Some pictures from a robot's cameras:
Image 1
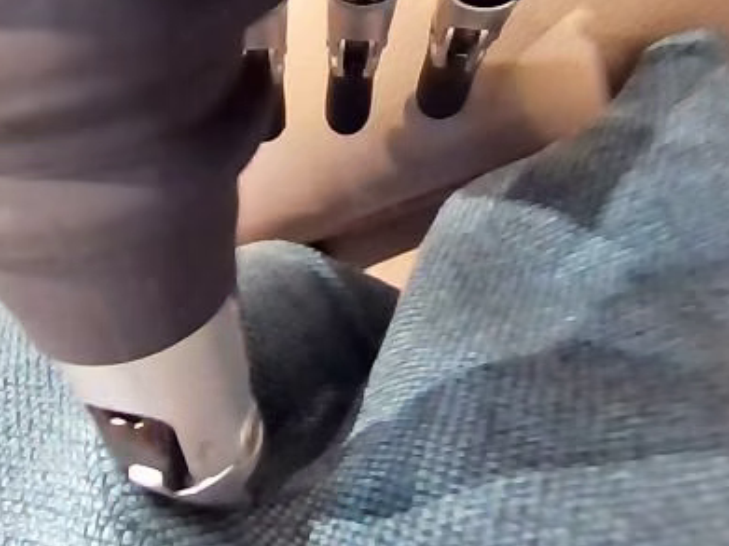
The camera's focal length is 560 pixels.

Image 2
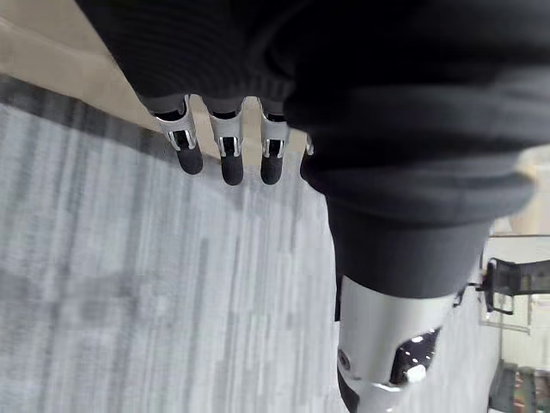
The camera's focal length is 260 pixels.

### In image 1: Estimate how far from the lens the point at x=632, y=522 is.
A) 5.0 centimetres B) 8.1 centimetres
B) 8.1 centimetres

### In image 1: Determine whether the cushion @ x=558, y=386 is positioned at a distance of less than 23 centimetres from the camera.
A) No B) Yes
B) Yes

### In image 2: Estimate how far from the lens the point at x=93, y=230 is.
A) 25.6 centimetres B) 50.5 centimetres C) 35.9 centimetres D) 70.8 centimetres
B) 50.5 centimetres

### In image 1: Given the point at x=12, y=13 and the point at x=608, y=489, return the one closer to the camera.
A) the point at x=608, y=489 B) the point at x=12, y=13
B) the point at x=12, y=13

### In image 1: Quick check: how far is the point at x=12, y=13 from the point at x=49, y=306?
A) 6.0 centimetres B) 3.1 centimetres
B) 3.1 centimetres

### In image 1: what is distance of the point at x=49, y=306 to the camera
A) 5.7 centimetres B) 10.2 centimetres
A) 5.7 centimetres

